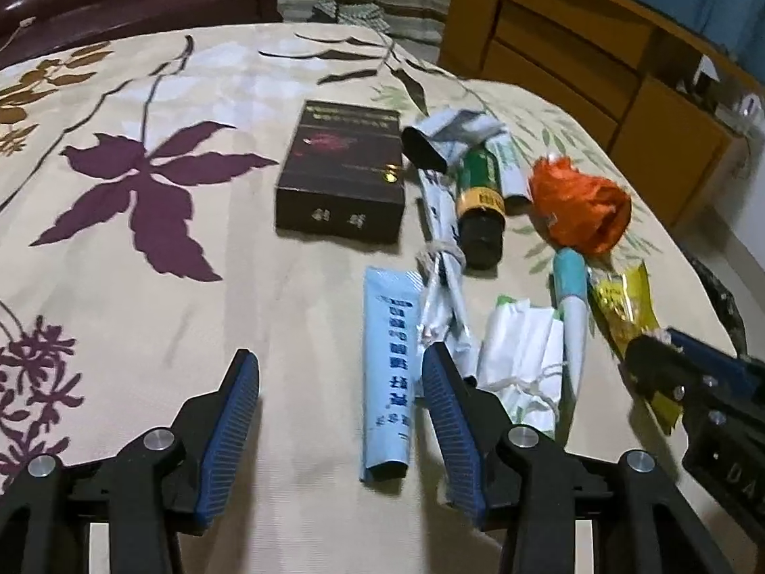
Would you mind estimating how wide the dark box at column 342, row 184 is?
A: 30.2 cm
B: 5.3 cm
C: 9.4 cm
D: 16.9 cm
B
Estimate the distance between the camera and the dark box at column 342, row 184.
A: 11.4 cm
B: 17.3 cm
B
